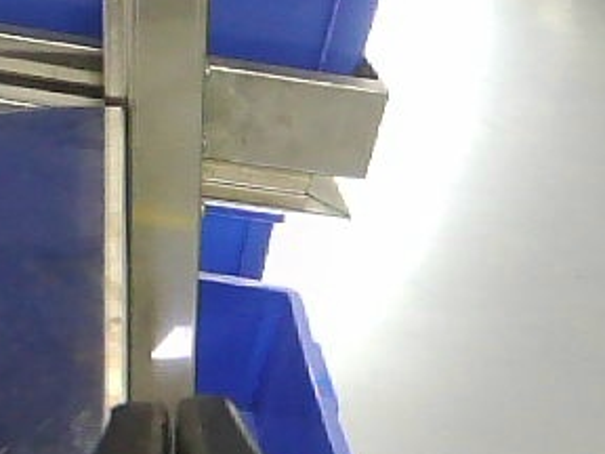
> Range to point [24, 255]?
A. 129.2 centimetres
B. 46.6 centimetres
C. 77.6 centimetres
B. 46.6 centimetres
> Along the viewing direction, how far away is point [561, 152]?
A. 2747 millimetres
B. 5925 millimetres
A. 2747 millimetres
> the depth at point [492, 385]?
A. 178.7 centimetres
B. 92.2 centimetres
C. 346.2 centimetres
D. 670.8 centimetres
A. 178.7 centimetres
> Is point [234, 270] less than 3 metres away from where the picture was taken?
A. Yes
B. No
A. Yes
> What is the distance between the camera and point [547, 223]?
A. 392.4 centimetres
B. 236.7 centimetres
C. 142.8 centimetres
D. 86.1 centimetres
B. 236.7 centimetres
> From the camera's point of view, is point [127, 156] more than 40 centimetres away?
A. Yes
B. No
A. Yes
